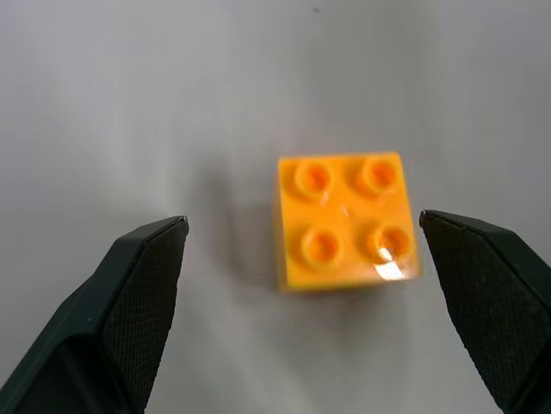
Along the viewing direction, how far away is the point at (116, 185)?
About 11.3 centimetres
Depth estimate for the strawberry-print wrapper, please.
Not in this picture
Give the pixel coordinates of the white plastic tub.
Not in view
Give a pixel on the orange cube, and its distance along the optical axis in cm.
(344, 220), 9.0 centimetres
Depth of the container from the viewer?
Not found
